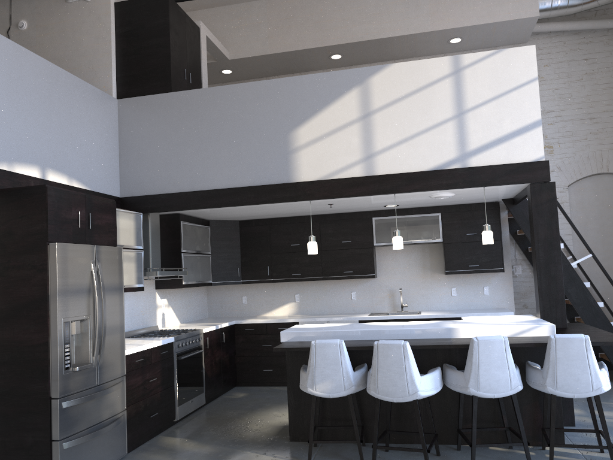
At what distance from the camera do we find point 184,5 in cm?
768

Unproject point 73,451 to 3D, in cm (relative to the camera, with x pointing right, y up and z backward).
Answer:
(-167, -153, -379)

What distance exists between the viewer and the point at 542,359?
4266mm

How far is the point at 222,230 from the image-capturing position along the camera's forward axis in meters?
7.46

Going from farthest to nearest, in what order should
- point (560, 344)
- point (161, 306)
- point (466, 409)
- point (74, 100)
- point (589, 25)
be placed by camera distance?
point (589, 25) > point (161, 306) > point (74, 100) > point (466, 409) > point (560, 344)

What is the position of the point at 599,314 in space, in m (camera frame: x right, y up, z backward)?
(3.49, -0.91, -6.32)

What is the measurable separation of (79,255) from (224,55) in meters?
4.49

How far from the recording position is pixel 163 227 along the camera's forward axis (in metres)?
6.49

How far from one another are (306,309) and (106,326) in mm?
3767

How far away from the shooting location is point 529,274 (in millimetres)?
7404

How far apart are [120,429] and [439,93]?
4.17 m

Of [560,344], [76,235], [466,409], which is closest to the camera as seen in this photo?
[560,344]

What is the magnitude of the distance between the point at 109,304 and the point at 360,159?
2689mm

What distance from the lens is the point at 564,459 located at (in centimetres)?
394

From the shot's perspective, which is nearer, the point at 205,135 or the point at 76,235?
the point at 76,235

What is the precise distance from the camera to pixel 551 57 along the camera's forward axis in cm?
751

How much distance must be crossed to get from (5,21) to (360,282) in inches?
216

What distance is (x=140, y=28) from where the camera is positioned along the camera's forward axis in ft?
19.5

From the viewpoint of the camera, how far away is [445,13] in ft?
23.1

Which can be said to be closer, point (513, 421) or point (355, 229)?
point (513, 421)

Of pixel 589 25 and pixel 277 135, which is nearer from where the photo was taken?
pixel 277 135

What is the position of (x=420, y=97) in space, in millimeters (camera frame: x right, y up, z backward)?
(1111, 1365, -5170)

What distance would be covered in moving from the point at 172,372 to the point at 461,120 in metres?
3.77
